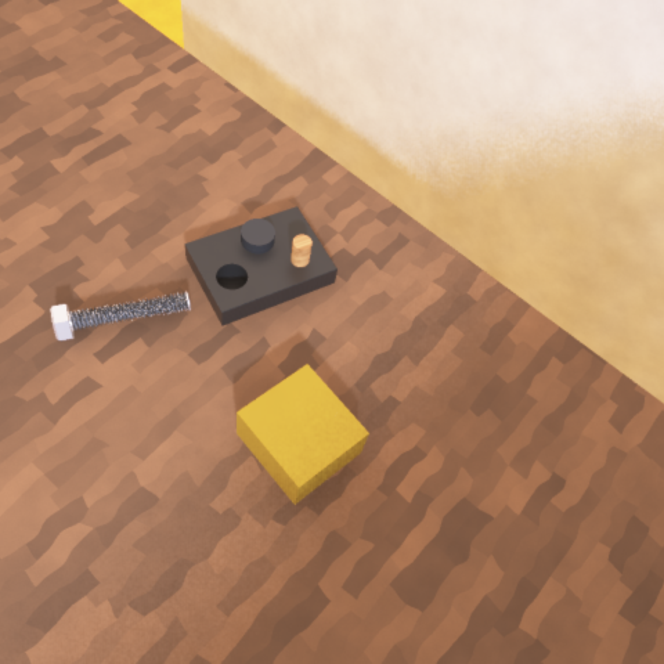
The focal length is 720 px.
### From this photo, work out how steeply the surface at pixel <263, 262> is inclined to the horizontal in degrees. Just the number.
0

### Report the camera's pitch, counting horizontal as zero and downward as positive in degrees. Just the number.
59

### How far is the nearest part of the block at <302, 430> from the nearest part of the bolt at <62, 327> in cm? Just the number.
10

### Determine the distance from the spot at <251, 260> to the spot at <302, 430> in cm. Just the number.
16

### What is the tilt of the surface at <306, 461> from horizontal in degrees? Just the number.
0

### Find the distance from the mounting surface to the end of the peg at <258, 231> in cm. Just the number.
1

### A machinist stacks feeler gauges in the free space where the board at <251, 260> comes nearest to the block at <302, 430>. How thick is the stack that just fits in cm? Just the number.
7

